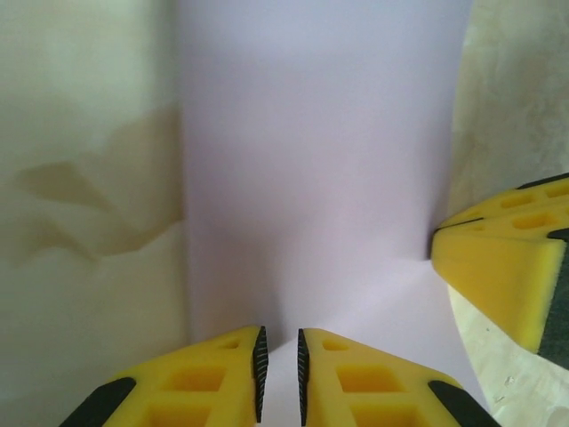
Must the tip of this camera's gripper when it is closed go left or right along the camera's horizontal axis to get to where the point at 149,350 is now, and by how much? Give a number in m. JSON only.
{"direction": "left", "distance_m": 0.030}

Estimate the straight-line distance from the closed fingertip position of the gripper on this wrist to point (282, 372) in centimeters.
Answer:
1.3

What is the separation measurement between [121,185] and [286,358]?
0.066 m

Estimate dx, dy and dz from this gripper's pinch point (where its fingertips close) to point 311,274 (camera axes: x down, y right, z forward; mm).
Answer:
(-18, 9, 6)

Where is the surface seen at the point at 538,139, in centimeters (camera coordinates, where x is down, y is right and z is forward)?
(-3.3, 11.2, 14.9)

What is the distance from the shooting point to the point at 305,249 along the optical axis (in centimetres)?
9.6

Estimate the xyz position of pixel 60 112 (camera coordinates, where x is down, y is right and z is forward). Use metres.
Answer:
(-0.019, -0.039, 0.062)

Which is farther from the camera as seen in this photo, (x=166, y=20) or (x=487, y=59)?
(x=487, y=59)

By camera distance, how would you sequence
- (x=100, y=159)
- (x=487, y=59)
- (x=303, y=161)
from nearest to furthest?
(x=100, y=159)
(x=303, y=161)
(x=487, y=59)

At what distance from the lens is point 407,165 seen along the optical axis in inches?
4.35

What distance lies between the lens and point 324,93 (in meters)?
0.089

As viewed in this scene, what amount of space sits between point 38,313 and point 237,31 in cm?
7.0

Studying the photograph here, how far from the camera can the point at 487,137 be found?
13.0 cm

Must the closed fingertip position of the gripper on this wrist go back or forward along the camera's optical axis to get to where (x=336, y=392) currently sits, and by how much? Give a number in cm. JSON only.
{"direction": "back", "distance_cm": 3.3}

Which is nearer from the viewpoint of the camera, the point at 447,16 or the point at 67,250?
the point at 67,250

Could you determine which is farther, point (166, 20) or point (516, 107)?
point (516, 107)

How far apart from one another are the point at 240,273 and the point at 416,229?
6.6 cm

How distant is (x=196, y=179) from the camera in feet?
0.252

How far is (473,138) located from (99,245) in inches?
4.92

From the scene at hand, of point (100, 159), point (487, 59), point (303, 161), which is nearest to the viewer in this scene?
point (100, 159)

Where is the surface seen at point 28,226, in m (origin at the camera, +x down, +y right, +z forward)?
(0.002, -0.045, 0.063)

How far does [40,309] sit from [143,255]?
0.021 metres

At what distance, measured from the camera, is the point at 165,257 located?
0.252 ft

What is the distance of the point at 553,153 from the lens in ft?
0.523

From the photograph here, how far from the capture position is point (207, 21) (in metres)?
0.071

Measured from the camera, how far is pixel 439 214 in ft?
0.408
